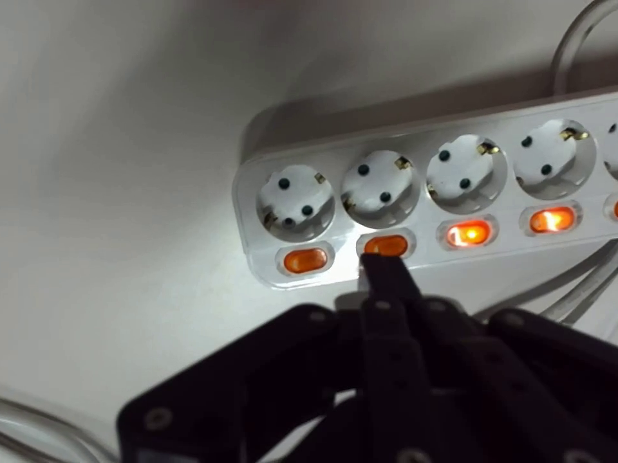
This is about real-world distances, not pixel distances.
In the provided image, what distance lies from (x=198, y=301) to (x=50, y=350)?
0.319ft

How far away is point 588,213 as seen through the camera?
240 mm

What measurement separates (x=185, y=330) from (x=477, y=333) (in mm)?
216

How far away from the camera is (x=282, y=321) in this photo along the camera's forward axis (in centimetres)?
11.8

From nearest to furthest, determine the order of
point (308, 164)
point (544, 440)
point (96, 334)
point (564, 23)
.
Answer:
1. point (544, 440)
2. point (308, 164)
3. point (564, 23)
4. point (96, 334)

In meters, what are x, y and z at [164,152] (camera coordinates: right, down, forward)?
(-0.080, -0.044, 0.260)

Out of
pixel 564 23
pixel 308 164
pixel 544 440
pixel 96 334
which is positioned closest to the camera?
pixel 544 440

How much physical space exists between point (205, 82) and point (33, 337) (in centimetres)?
18.7

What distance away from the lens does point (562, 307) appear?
0.286 m

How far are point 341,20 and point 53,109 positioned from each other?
0.524ft

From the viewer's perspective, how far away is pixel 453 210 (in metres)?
0.241

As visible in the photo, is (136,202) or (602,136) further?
(136,202)

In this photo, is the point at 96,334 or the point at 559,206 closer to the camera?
the point at 559,206

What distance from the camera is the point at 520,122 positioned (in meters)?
0.224

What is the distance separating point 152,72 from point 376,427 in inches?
8.95

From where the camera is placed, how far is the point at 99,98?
249 millimetres

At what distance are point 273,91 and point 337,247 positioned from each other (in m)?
0.092

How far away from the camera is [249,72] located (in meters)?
0.252

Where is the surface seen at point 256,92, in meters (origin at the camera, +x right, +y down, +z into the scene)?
(-0.028, -0.075, 0.255)

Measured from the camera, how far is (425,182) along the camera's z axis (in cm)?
23.0

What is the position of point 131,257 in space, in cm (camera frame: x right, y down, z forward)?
(-10.4, 1.5, 27.5)

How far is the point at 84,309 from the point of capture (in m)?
0.283
